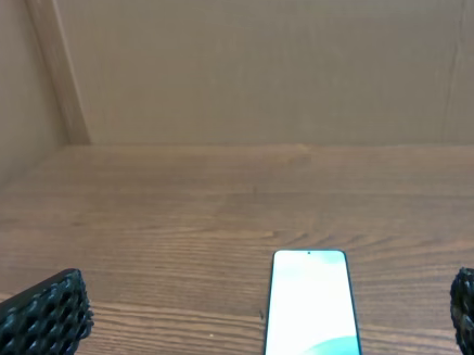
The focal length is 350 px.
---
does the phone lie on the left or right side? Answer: right
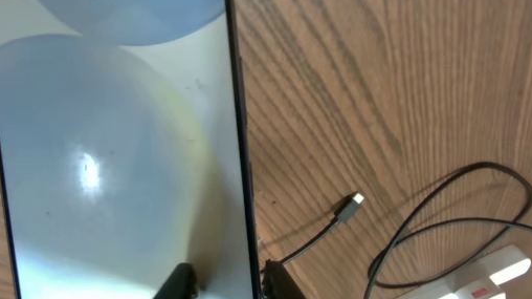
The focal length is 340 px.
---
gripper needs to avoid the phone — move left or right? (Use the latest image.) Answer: right
